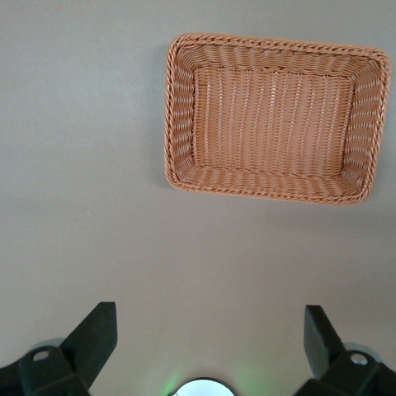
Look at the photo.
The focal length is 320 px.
(1) After going 80 centimetres forward, am I still short of the brown wicker basket seen at x=278, y=43? True or false?
Solution: False.
(2) What move in the plane perpendicular to the gripper's axis makes the tool tip face the brown wicker basket seen at x=278, y=43 head-on? No need to be exact. Spell it out.
Solution: Right by eight centimetres; up by twenty-seven centimetres.
